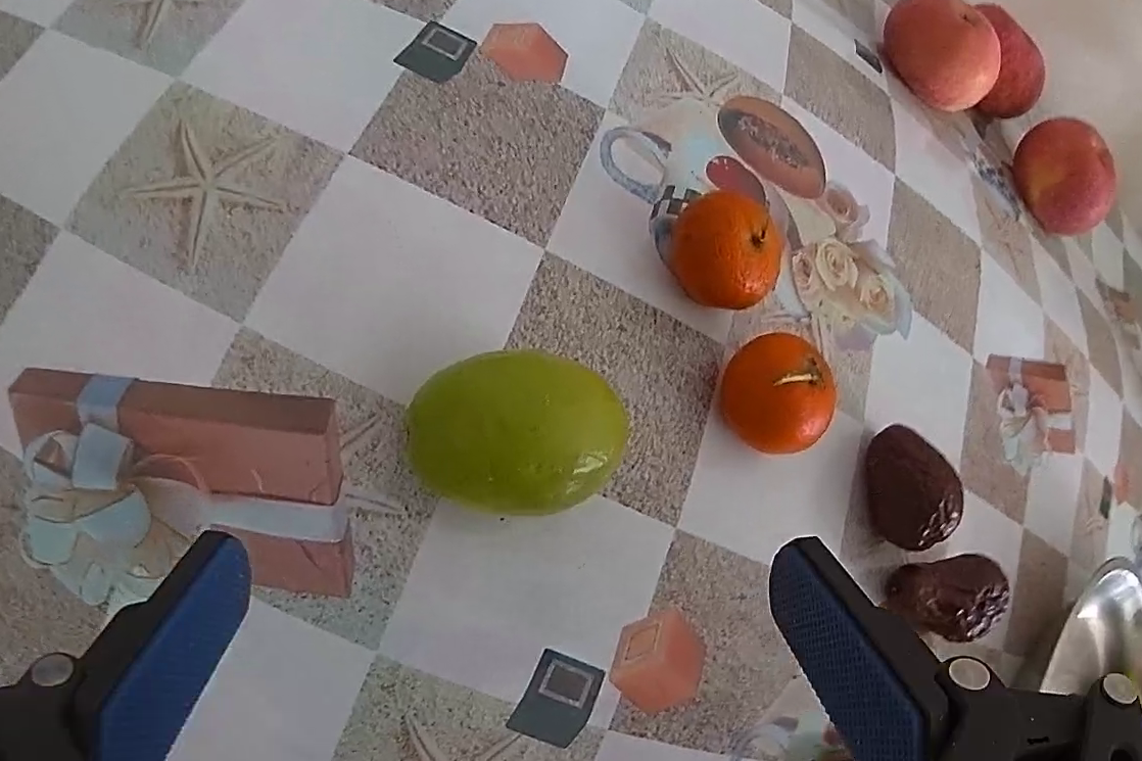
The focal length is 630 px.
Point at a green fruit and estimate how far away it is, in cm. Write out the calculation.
Location: (508, 433)
Edge pixels: (409, 432), (627, 432)
Size in the image = 627 - 409 = 218 px
Real size: about 5.0 cm
Distance = focal length * real size / size in the image = 630 * 5.0 / 218 = 14.4 cm
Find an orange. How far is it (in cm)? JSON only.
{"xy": [775, 382], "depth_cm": 16.2}
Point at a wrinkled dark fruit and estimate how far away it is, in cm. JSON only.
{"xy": [916, 497], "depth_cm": 17.0}
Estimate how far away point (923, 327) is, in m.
0.22
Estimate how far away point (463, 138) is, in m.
0.19
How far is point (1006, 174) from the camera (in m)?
0.30
